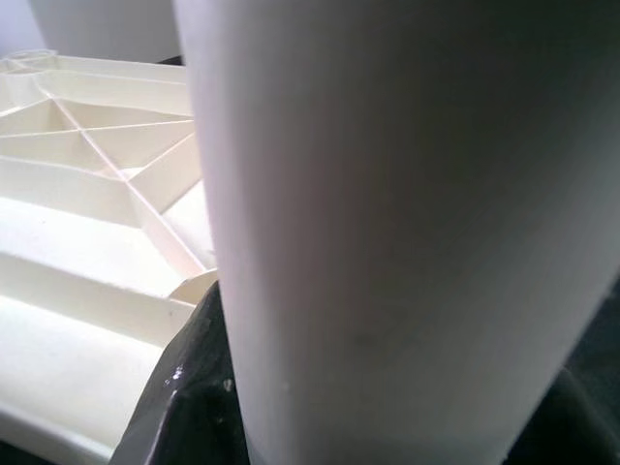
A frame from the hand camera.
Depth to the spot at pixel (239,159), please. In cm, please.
Roughly 5.2 cm from the viewpoint.
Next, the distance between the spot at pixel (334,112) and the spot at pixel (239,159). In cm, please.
Straight line: 1.5 cm.
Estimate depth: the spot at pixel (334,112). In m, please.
It's about 0.044 m away.
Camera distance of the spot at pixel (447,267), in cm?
About 4.9 cm from the camera.
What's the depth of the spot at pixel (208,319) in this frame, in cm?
About 6.7 cm.
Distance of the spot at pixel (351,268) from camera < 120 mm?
yep
